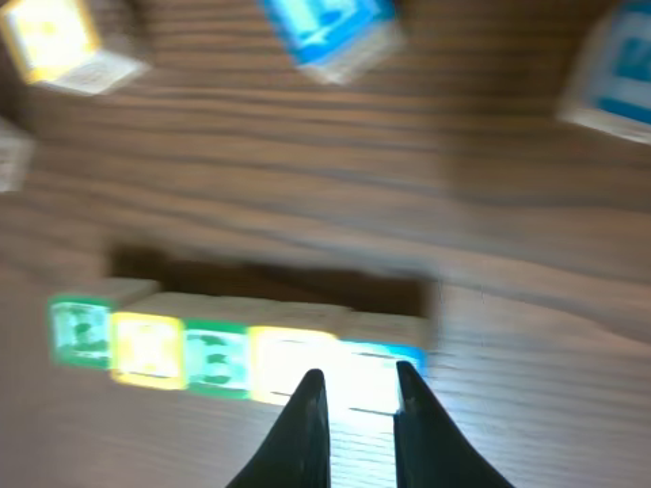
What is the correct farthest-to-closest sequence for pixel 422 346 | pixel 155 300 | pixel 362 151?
pixel 155 300 > pixel 362 151 > pixel 422 346

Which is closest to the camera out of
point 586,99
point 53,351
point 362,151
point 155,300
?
point 586,99

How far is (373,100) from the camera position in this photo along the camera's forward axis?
0.542 ft

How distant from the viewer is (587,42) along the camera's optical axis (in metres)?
0.142

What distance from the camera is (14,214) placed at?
0.224 meters

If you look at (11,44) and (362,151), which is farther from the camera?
(11,44)

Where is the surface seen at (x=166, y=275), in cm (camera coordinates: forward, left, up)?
(20.4, 7.2, -1.5)

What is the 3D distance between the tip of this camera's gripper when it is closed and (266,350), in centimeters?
7.0

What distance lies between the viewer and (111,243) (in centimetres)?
21.0

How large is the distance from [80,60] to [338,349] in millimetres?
143

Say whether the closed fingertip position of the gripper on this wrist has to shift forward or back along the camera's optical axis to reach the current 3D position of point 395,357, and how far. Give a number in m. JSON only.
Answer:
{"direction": "forward", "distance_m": 0.051}

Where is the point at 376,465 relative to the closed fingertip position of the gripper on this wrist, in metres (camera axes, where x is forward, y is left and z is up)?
(0.094, -0.018, -0.061)

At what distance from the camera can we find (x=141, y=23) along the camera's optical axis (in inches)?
7.40

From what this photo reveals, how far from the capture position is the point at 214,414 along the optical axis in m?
0.209

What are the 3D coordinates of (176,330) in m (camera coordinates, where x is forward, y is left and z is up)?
(0.170, 0.056, -0.033)

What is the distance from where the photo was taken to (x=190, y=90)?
0.186m

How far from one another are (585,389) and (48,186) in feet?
0.820

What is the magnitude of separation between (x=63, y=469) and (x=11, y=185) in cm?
15.3

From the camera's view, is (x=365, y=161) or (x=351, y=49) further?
(x=365, y=161)

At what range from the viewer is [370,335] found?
154mm

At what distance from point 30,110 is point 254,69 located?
11.5 cm

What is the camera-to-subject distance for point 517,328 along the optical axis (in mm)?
163

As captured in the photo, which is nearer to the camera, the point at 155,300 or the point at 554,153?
the point at 554,153

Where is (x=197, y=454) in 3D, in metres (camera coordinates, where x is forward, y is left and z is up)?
(0.215, 0.062, -0.102)

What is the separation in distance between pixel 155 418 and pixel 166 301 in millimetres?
67

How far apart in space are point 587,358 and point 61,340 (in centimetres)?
20.9

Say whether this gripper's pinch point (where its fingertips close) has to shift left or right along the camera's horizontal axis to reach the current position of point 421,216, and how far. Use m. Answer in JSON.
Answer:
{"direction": "right", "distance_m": 0.032}
